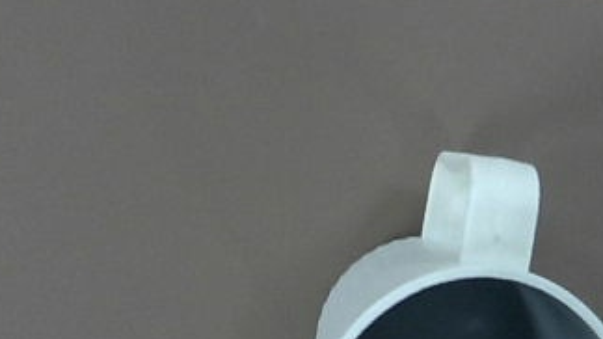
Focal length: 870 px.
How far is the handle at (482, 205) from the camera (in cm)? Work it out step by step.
Physical size ≈ 3.2 cm
Edge pixels: (474, 263), (489, 157)
Size in pixels = √((489 - 474)² + (263 - 157)²) = 107 px
Depth = focal length × physical size / size in pixels = 870 × 3.2 / 107 = 26.0 cm
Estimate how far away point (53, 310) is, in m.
0.310
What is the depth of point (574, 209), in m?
0.322
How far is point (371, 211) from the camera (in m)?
0.316
